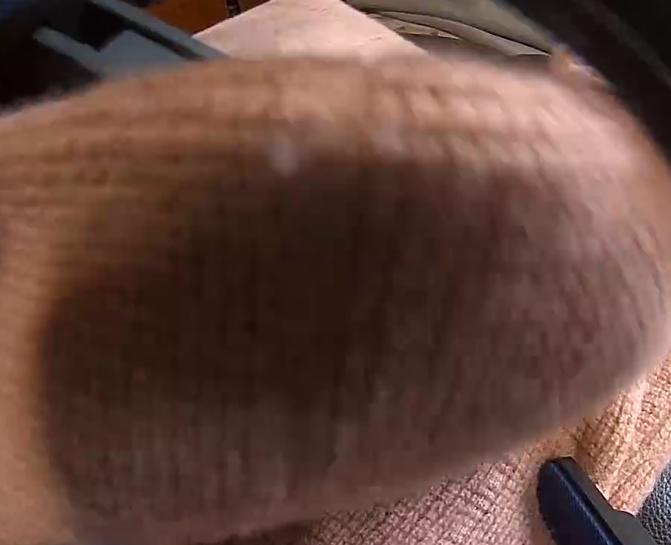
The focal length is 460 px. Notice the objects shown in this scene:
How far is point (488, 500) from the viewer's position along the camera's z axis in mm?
88

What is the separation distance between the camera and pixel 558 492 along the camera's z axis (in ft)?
0.271

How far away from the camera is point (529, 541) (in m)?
0.080

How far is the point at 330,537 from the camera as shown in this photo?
0.275 ft

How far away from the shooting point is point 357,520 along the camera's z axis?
0.086 m

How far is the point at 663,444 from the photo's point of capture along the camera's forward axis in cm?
9.2
